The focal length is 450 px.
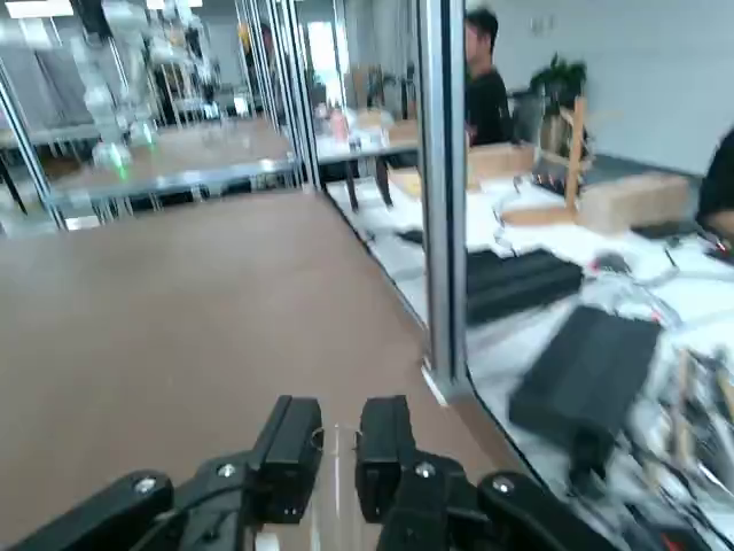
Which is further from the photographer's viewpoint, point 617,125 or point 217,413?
point 617,125

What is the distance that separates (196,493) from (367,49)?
245.02 inches

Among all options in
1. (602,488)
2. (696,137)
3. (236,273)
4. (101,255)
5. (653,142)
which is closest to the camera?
(602,488)

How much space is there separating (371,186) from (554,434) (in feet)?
4.166

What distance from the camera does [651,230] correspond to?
106.0 cm

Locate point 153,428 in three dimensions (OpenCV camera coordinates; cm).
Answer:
(-29.3, 20.0, 59.4)

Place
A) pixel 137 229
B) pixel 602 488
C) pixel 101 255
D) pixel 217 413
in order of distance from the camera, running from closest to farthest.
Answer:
pixel 602 488 → pixel 217 413 → pixel 101 255 → pixel 137 229

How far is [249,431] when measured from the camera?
576 millimetres

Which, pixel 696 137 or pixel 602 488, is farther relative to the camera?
pixel 696 137

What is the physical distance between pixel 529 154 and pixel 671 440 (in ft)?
4.219

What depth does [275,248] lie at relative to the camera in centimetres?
115.6

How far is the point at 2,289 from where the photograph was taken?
1.083m

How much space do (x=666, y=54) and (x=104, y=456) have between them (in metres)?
4.593

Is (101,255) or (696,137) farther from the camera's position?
(696,137)

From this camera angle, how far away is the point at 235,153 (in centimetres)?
266.7

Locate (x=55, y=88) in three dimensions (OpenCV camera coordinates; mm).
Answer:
(-3240, -1967, 4524)

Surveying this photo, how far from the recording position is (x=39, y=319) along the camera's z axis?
0.920 meters

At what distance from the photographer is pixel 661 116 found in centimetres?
375.6

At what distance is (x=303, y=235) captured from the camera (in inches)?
48.36

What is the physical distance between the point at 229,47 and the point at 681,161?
4.611m

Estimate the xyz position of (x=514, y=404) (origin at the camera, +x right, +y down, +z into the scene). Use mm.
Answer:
(176, 152, 541)

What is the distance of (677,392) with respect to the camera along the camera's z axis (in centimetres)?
57.4

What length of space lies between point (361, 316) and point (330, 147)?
1.906 m
